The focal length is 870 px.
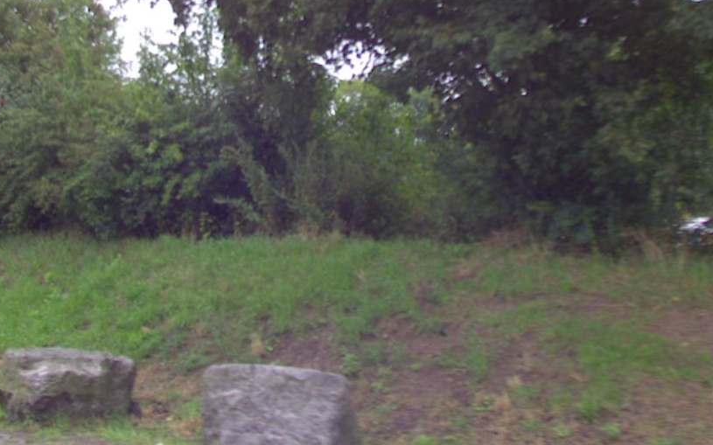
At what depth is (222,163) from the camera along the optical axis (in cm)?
1236

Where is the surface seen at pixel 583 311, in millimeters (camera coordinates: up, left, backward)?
(-730, -1882, -7734)

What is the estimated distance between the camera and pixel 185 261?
10987 millimetres

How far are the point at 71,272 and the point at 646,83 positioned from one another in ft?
25.7

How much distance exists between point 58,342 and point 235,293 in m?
2.25

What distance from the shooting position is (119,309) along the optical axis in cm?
1021

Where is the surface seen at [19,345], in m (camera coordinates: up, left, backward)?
(-1.42, 3.98, -9.91)

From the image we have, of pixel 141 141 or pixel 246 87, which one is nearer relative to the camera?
pixel 141 141

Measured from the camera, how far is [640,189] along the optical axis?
877 centimetres

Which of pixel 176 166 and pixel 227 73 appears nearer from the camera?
pixel 176 166

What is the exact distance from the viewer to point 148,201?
12.2 metres

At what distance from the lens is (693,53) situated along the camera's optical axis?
28.0 feet

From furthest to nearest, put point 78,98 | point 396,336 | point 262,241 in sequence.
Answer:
1. point 78,98
2. point 262,241
3. point 396,336

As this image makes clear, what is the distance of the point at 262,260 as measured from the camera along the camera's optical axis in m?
10.3

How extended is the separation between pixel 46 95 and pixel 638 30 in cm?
912

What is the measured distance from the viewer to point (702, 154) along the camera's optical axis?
9339 millimetres

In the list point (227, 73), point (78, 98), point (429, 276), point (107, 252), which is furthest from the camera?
point (227, 73)

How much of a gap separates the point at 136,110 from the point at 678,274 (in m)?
7.82

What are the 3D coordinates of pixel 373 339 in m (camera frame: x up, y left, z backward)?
(-1.04, -0.13, -8.09)

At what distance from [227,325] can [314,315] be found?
0.99m

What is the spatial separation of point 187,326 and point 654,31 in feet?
17.8

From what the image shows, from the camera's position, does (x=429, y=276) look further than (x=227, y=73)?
No

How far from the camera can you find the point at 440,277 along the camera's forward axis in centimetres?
867
